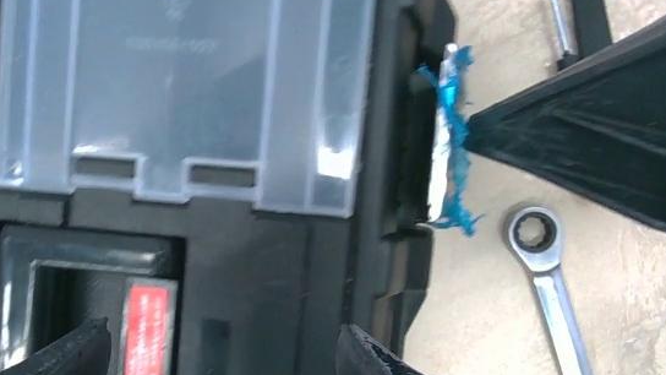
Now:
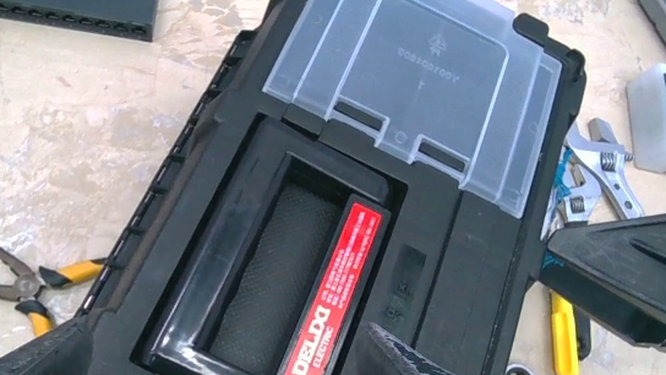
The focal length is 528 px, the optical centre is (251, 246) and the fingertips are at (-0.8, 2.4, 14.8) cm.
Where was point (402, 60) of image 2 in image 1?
[135, 55]
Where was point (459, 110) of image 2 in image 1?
[228, 92]
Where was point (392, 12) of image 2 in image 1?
out of view
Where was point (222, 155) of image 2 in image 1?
out of view
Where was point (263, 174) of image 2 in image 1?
[18, 306]
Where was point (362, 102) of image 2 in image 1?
[105, 144]
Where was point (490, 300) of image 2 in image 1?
[321, 359]
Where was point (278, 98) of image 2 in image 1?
[9, 190]
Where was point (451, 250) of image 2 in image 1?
[256, 308]
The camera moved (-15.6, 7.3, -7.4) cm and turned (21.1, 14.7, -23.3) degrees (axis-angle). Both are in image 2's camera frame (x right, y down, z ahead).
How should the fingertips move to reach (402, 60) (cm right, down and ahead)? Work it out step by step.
Match in image 1: (135, 55)
Lens distortion: small
Without the rotation = (135, 55) rotated by (-21.1, -14.7, 23.3) degrees = (48, 190)
Shift in x = 48 - 402 = -354 px
Pixels from centre = 48 - 251 = -203 px
Depth = (focal length * move right - pixels from centre * move ahead) / shift = (528 * (-15.6) - (-203) * (-7.4)) / (-354) = (-8236.8 - 1502.2) / (-354) = -9739 / (-354) = 27.5 cm
Right of the camera = (x - centre x) * depth / focal length = (402 - 251) * 27.5 / 528 = 7.9 cm
Down from the camera = (y - centre y) * depth / focal length = (60 - 246) * 27.5 / 528 = -9.7 cm
From the fingertips = (right, down, depth) - fingertips = (7.9, -9.7, 27.5) - (-0.8, 2.4, 14.8) = (8.7, -12.1, 12.7) cm
Between the fingers? no
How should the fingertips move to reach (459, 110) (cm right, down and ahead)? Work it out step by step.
Match in image 1: (228, 92)
Lens distortion: small
Without the rotation = (228, 92) rotated by (-21.1, -14.7, 23.3) degrees = (118, 261)
Shift in x = 118 - 459 = -341 px
Pixels from centre = 118 - 251 = -133 px
Depth = (focal length * move right - pixels from centre * move ahead) / shift = (528 * (-15.6) - (-133) * (-7.4)) / (-341) = (-8236.8 - 984.2) / (-341) = -9221 / (-341) = 27.0 cm
Right of the camera = (x - centre x) * depth / focal length = (459 - 251) * 27.0 / 528 = 10.6 cm
Down from the camera = (y - centre y) * depth / focal length = (110 - 246) * 27.0 / 528 = -7.0 cm
From the fingertips = (right, down, depth) - fingertips = (10.6, -7.0, 27.0) - (-0.8, 2.4, 14.8) = (11.4, -9.4, 12.2) cm
Between the fingers? no
